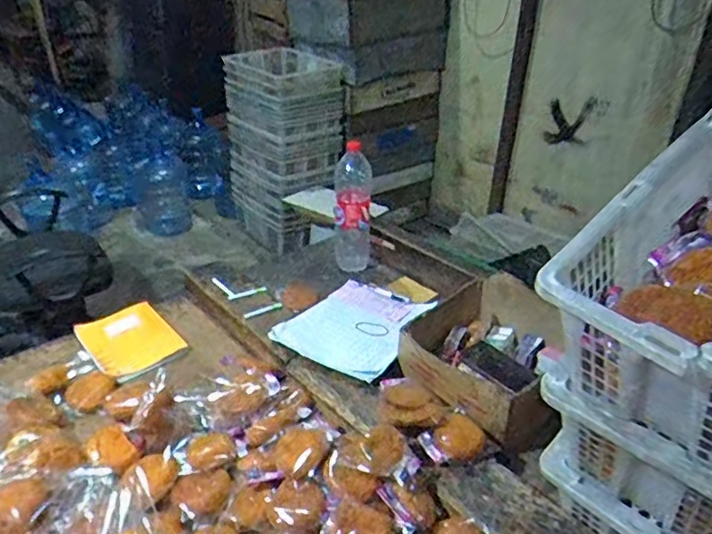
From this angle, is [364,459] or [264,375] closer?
[364,459]

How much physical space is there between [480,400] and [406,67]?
2.23 metres

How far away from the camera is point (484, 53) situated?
258.8cm

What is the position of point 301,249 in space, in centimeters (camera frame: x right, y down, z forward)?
(-27.4, -8.6, 278.9)

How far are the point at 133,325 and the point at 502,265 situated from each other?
5.674 feet

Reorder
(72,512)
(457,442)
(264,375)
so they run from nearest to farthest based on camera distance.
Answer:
(72,512), (457,442), (264,375)

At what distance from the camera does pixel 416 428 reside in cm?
84.9

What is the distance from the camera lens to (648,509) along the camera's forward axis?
638mm

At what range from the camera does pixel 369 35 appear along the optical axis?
8.300ft

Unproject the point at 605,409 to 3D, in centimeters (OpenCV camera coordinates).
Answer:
(24.6, 14.1, 56.7)

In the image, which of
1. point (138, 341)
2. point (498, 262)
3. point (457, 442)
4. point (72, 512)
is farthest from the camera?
point (498, 262)

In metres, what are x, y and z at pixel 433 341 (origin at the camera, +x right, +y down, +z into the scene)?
(0.157, 0.152, 1.152)

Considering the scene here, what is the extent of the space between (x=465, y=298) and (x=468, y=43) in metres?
1.92

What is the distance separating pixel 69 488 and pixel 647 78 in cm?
219.3

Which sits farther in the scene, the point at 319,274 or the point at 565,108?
the point at 565,108

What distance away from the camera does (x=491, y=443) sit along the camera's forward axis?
850 mm

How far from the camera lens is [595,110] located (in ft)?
8.07

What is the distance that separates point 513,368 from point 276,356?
45.4 cm

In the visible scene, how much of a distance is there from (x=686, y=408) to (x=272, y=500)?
0.54 m

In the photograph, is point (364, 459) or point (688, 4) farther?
point (688, 4)

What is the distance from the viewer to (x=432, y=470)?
81.1 centimetres

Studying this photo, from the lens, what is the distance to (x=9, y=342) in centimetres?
203.5

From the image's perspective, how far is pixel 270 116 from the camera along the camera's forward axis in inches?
102.24
